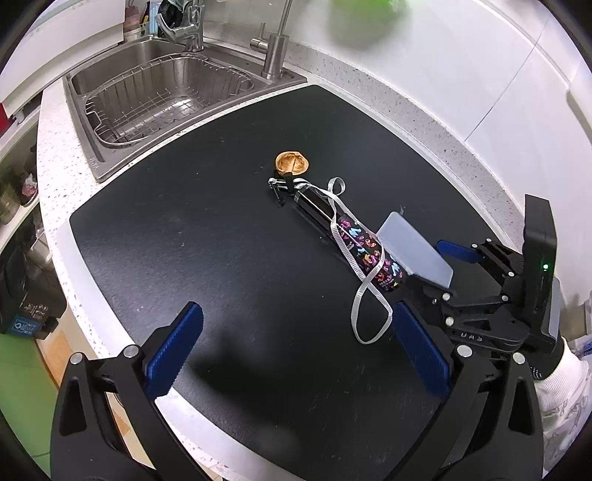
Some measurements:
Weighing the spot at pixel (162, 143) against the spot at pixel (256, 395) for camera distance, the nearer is the spot at pixel (256, 395).
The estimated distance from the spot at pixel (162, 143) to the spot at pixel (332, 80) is 35.5 cm.
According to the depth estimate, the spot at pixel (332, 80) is 38.1 cm from the camera.
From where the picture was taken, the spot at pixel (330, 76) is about 37.7 cm away.
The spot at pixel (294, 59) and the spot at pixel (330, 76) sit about 9.9 cm from each other.
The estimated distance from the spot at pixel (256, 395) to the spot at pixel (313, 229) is 15.1 cm.
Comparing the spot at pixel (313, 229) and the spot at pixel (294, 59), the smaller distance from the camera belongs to the spot at pixel (313, 229).
